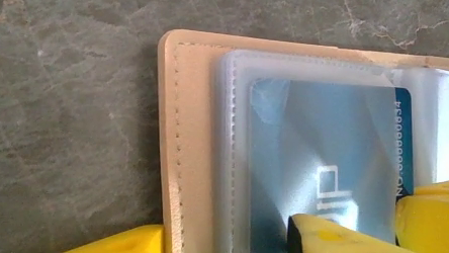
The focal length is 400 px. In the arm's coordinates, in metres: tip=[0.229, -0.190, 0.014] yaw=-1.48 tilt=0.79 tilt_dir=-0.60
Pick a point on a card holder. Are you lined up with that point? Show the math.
Card holder: at (178, 150)
Where the gripper would land, going straight down: (229, 235)
Offset right in the image ≈ -0.011 m
Offset up in the image ≈ 0.020 m
Image right, in the arm's axes = (cos(yaw), sin(yaw)) = (cos(-1.48), sin(-1.48)) = (0.091, -0.996)
Image up, in the arm's axes = (-sin(yaw), cos(yaw)) = (0.996, 0.091)
Move = offset right * image right + offset up * image up = -0.011 * (0.091, -0.996) + 0.020 * (0.996, 0.091) = (0.019, 0.013) m
New position = tip + move = (0.229, -0.190) + (0.019, 0.013) = (0.248, -0.177) m
Distance to move = sqrt(0.019^2 + 0.013^2) = 0.023 m
Lined up (within 0.02 m)? 0.023 >= 0.02, so no
